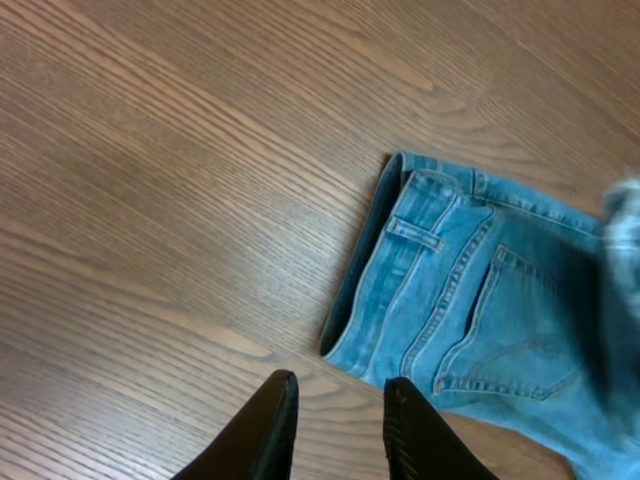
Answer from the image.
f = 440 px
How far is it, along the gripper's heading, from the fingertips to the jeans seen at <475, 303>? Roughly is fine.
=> Approx. 27 cm.
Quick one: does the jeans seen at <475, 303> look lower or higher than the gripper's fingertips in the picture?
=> Higher.
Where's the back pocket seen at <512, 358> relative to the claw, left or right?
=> Right.
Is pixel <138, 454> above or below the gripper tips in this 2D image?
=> Below.
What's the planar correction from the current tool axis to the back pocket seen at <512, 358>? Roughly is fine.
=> 16 cm to the right; 21 cm down.
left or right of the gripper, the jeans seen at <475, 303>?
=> Right.
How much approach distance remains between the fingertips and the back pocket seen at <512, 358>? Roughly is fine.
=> Approx. 25 cm.
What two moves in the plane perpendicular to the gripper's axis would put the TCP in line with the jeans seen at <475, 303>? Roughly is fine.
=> 12 cm to the right; 16 cm down.
